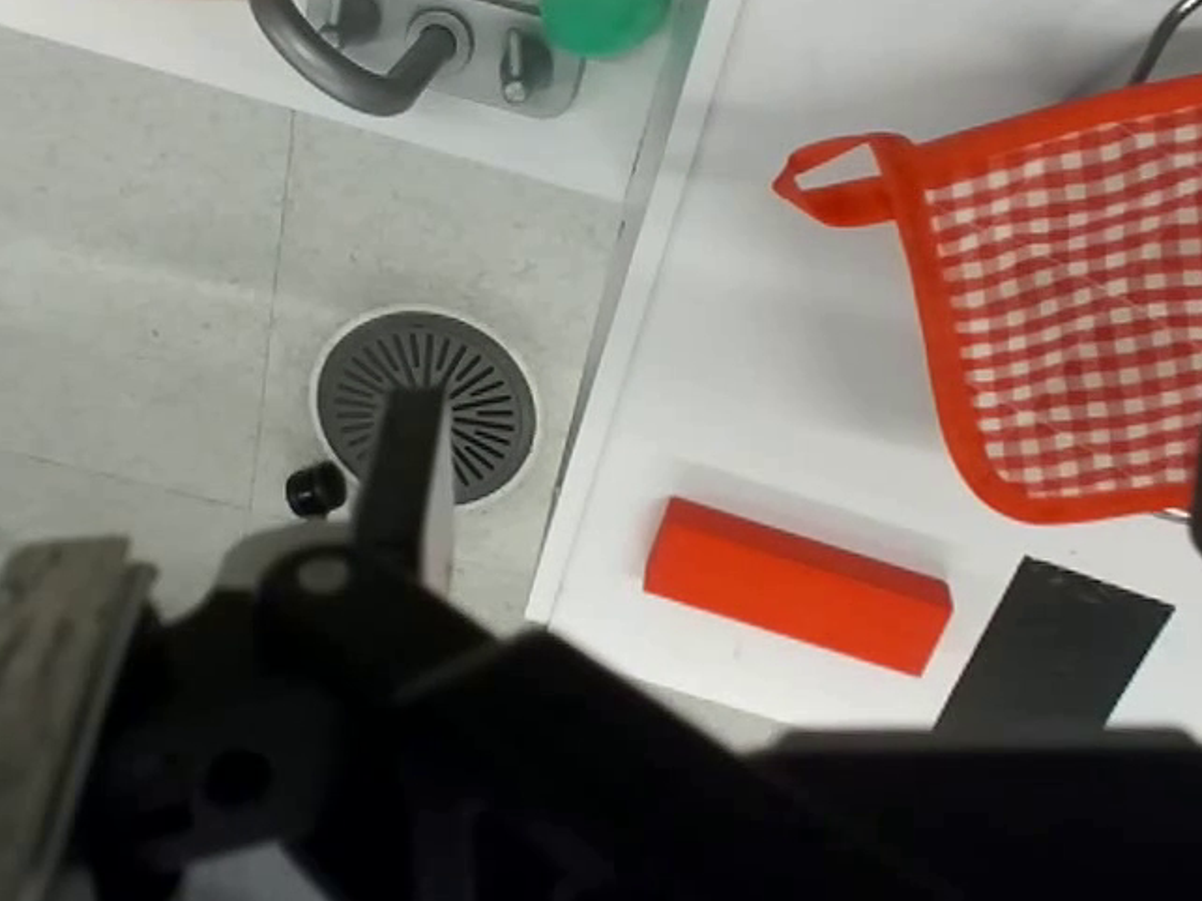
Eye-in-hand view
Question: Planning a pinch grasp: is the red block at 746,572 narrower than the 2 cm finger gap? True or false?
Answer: False

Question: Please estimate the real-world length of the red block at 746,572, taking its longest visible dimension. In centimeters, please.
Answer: 9

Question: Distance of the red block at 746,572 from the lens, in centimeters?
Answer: 43

